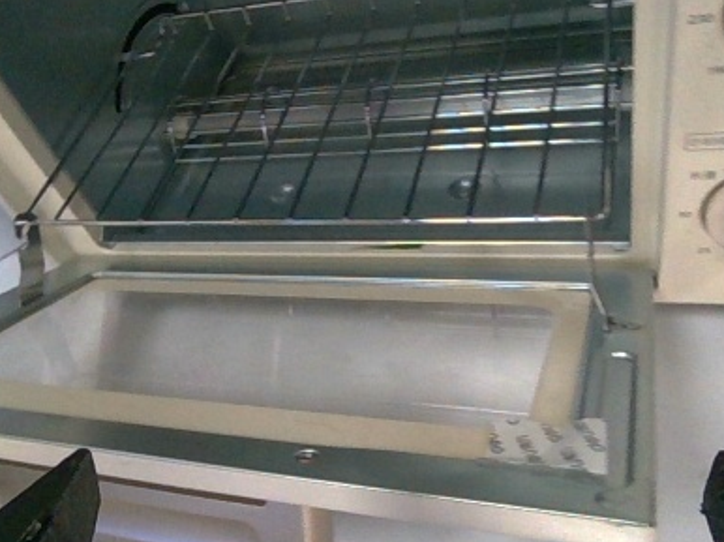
Q1. Tell me the distance between the camera and pixel 92,437. Answer in millimeters. Answer in a sentence.
A1. Pixel 92,437 appears at a camera distance of 208 mm.

Q2. Judging from the image, how far is pixel 188,60 from pixel 462,462 (millimeters)? Answer in a sentence.
A2. In the real scene, pixel 188,60 and pixel 462,462 are separated by 341 mm, point to point.

Q3. Looking at this photo, what's the depth of the open door seen at 287,347 (millimeters)? Answer in a sentence.
A3. Along the camera's viewing axis, the open door seen at 287,347 is 363 mm out.

Q4. Depth to pixel 192,62, please. Answer in millimeters. Answer in a sentence.
A4. Pixel 192,62 lies at roughly 449 mm from the camera.

